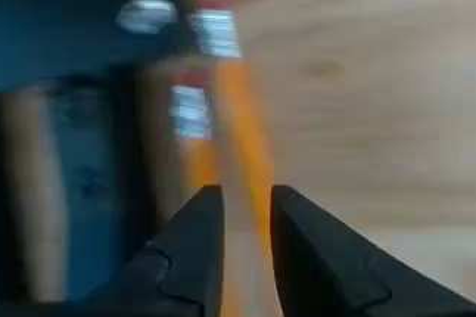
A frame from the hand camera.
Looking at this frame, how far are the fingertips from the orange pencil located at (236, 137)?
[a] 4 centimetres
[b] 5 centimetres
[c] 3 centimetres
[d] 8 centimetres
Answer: [b] 5 centimetres
